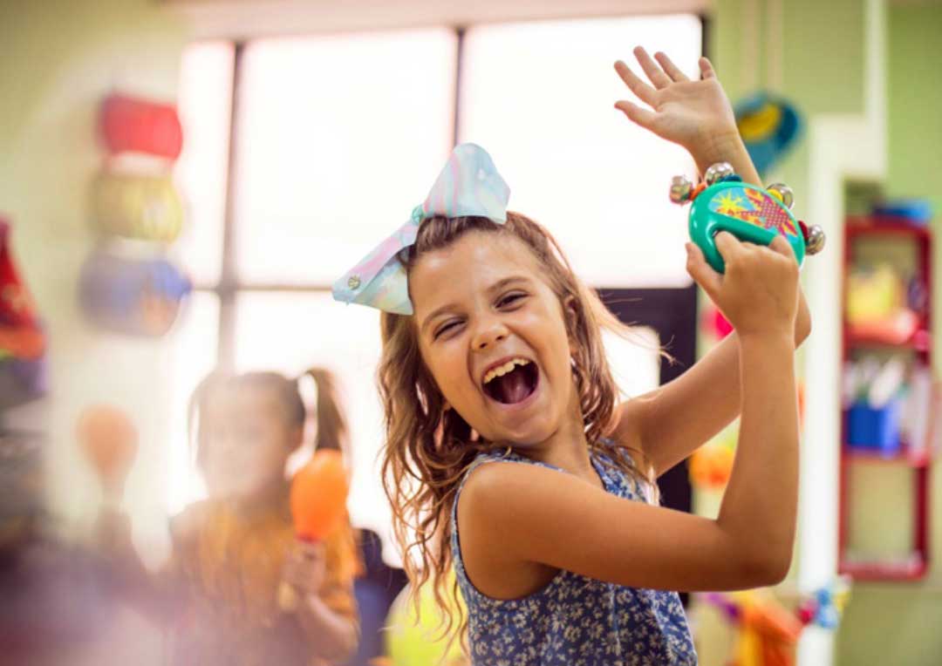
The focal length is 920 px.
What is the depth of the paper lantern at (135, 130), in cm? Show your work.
Edge pixels: (97, 126), (182, 126)
Actual size ≈ 27.6 cm
Size in pixels = 182 − 97 = 85 px
Distance = focal length × actual size ÷ size in pixels = 920 × 27.6 ÷ 85 = 298.7 cm
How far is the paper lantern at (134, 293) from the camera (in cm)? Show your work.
Edge pixels: (77, 290), (191, 290)
Actual size ≈ 37.3 cm
Size in pixels = 191 − 77 = 114 px
Distance = focal length × actual size ÷ size in pixels = 920 × 37.3 ÷ 114 = 301.0 cm
